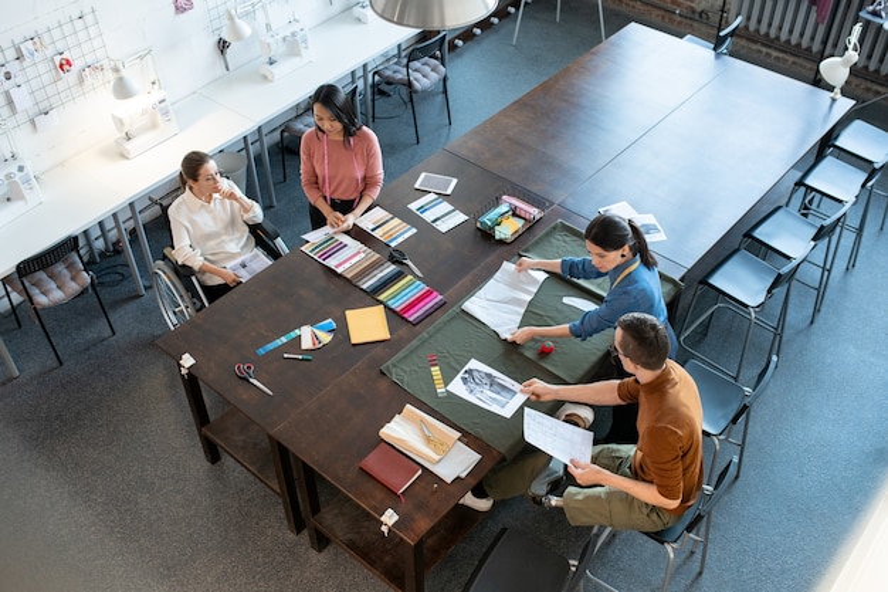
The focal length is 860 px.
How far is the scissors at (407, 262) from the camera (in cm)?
432.8
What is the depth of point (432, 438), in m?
3.510
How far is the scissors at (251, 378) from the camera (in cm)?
379.9
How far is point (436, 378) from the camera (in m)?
3.793
